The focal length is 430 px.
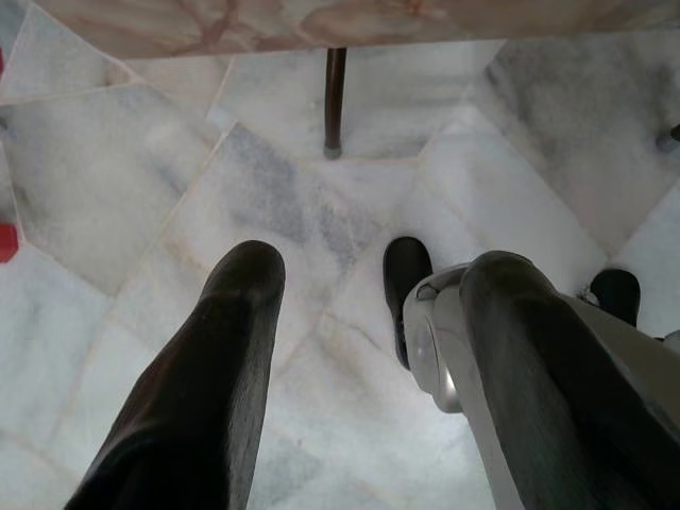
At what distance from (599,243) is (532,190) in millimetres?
124

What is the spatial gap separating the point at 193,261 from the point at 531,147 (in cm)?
52.3

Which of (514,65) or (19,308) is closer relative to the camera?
(514,65)

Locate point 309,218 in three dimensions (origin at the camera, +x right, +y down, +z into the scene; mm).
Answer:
(-49, -51, 639)

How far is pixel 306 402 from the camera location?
0.658 meters

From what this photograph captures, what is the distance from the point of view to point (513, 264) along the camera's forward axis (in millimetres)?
93

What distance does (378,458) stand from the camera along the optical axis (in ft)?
2.158

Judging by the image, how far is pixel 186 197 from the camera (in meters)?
0.648

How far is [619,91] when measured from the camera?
607 mm

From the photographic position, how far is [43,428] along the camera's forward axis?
69.2 centimetres

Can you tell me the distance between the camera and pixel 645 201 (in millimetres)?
615

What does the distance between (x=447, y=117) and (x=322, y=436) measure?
0.509 metres

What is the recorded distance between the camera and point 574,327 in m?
0.070

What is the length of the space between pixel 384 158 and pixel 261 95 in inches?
7.88

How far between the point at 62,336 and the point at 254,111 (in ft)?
1.516

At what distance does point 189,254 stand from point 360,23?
44.2 cm

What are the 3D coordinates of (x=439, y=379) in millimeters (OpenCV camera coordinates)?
(63, 83, 282)

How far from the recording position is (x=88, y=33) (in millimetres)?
335

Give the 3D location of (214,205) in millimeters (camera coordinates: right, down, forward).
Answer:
(-192, -70, 646)
